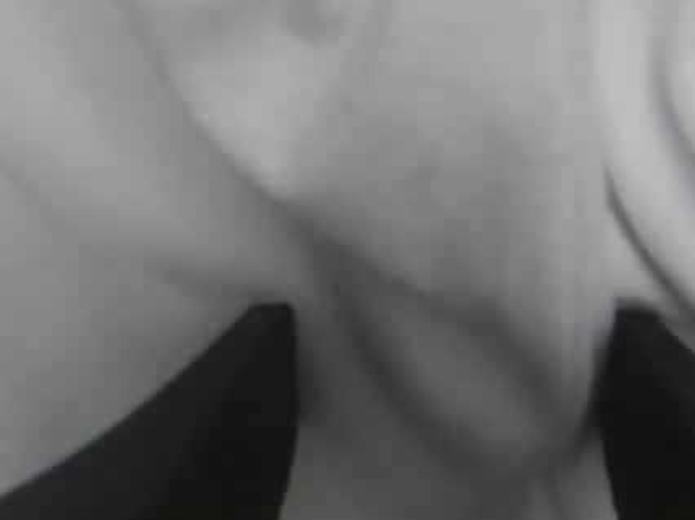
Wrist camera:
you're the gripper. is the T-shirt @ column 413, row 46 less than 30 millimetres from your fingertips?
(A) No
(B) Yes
(A) No
